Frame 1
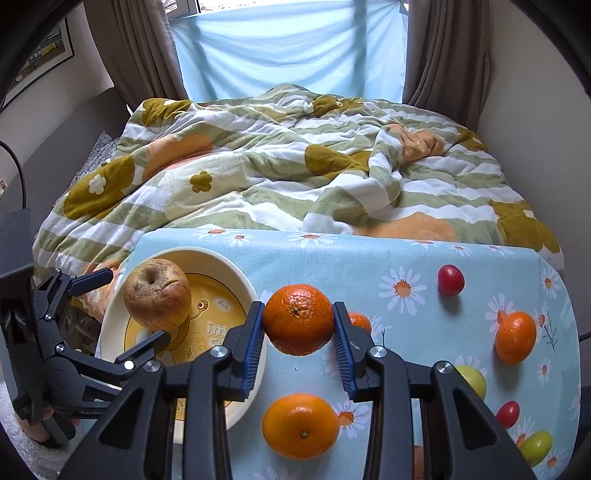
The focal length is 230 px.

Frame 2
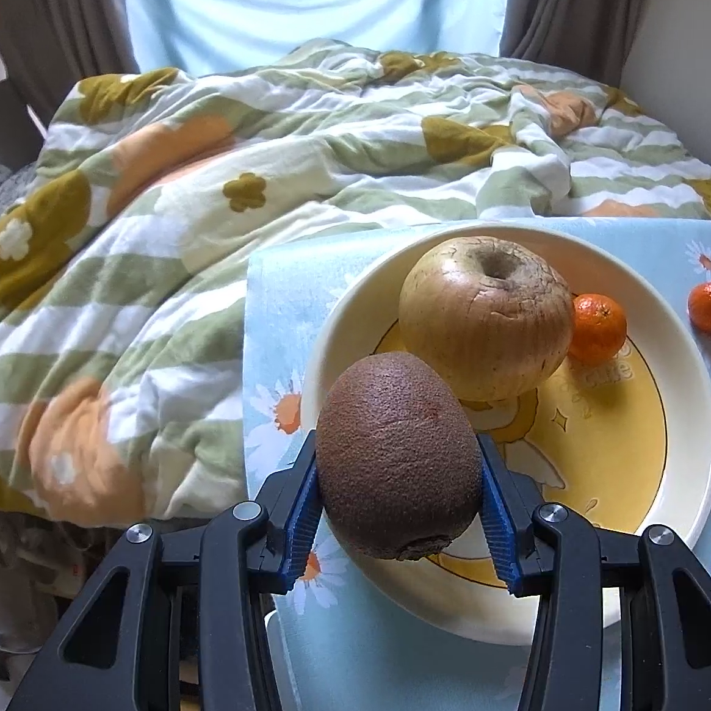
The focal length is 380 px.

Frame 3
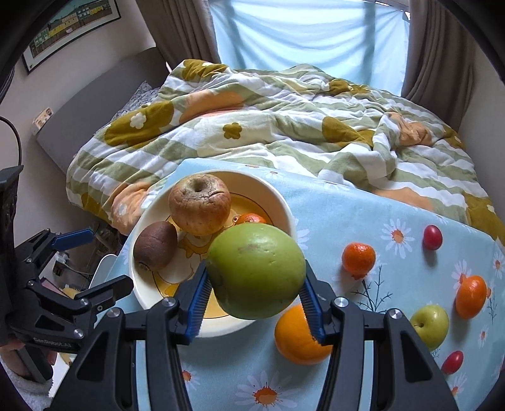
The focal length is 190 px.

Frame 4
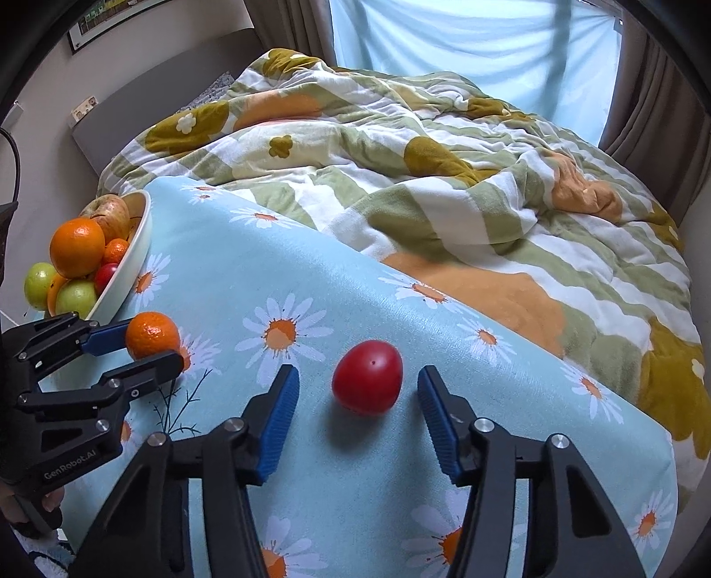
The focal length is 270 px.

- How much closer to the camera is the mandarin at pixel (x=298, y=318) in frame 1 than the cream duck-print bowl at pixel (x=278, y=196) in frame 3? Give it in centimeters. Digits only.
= 11.3
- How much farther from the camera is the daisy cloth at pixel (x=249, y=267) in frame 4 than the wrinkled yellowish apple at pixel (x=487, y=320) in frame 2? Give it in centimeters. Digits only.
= 5.3
